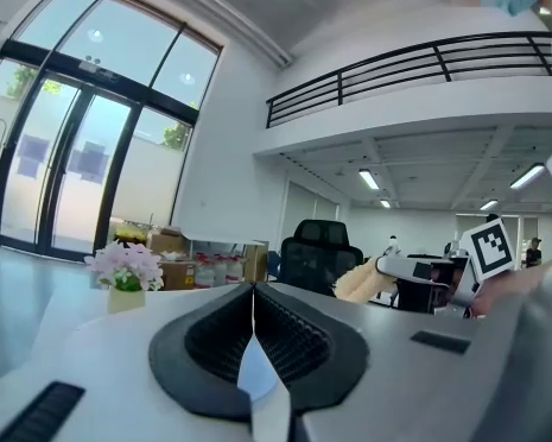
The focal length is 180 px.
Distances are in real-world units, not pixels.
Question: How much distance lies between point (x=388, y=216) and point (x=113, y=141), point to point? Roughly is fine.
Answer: approx. 7.1 meters

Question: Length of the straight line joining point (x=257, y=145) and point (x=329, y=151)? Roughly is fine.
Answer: approx. 1.4 meters

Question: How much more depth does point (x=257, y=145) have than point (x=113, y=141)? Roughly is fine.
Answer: approx. 1.5 meters

